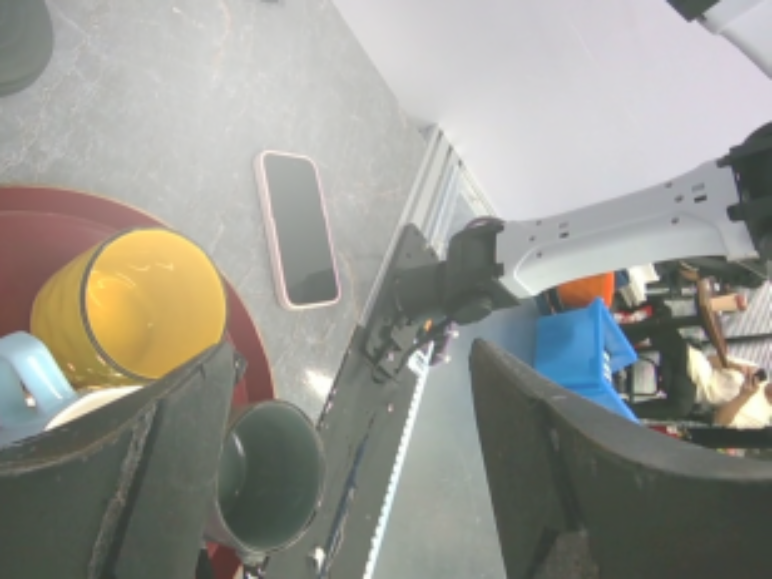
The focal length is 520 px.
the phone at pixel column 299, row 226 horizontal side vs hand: left
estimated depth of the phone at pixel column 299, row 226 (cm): 49.7
